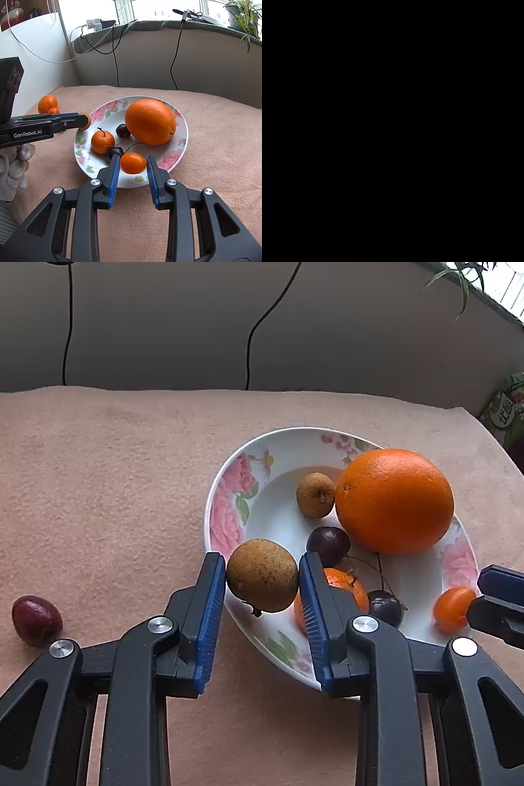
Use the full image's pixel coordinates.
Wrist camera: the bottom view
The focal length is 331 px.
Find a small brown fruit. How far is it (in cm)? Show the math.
Location: (315, 495)
Endpoints: (312, 518), (317, 472)
Span in pixels = sqrt((317 - 312)^2 + (518 - 472)^2) = 46 px
True span ≈ 2.9 cm
Distance from the camera = focal length * true span / span in pixels = 331 * 2.9 / 46 = 20.9 cm
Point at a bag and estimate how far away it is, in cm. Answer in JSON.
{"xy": [517, 405], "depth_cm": 61.5}
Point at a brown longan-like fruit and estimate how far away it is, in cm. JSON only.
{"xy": [262, 574], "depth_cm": 11.3}
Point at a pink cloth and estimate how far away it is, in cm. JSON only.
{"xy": [80, 470], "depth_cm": 18.9}
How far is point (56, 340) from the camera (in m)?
0.310
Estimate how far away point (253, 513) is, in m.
0.185
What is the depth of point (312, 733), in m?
0.120
